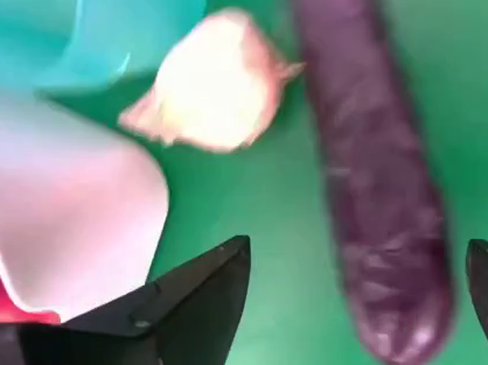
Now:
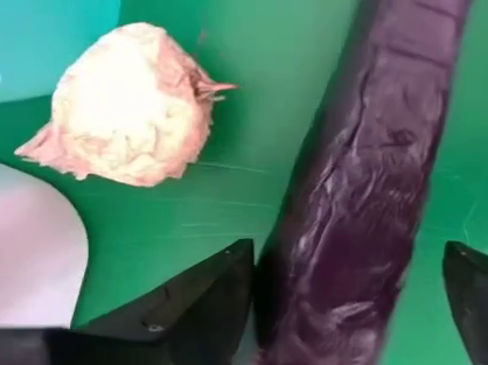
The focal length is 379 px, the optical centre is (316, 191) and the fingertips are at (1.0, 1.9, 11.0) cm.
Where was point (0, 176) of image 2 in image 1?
[102, 139]
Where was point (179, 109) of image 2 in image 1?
[258, 83]
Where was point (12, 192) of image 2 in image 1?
[110, 153]
